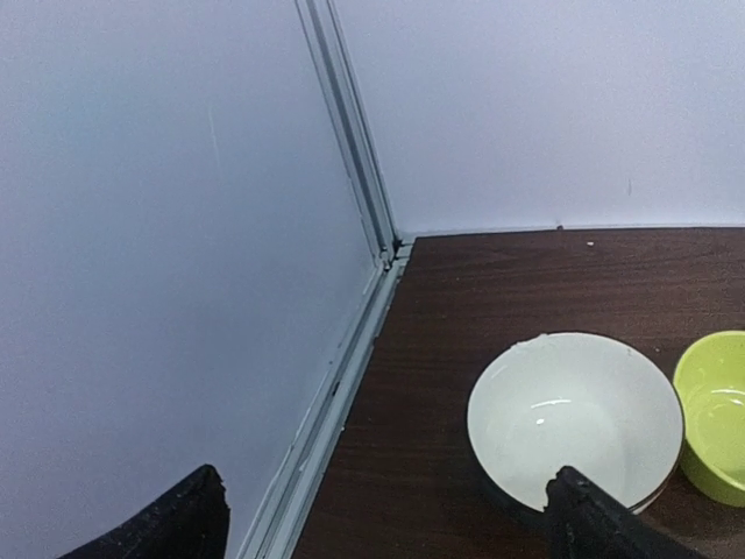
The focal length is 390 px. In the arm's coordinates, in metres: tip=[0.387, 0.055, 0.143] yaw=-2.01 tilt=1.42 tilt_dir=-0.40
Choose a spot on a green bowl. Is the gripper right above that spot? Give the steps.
Green bowl: at (710, 372)
Where the gripper would land: below the image
Offset right in the image ≈ 0.189 m
Offset up in the image ≈ 0.081 m
Image right, in the arm's axes = (cos(yaw), sin(yaw)) = (cos(-2.01), sin(-2.01)) = (-0.425, -0.905)
Image up, in the arm's axes = (-sin(yaw), cos(yaw)) = (0.905, -0.425)
Move = offset right · image right + offset up · image up = 0.189 · (-0.425, -0.905) + 0.081 · (0.905, -0.425) = (-0.007, -0.205) m
Goal = tip + move = (0.387, 0.055) + (-0.007, -0.205) = (0.380, -0.150) m
Distance to move = √((-0.007)² + (-0.205)²) = 0.205 m
Lined up (within 0.02 m)? 0.205 ≥ 0.02, so no
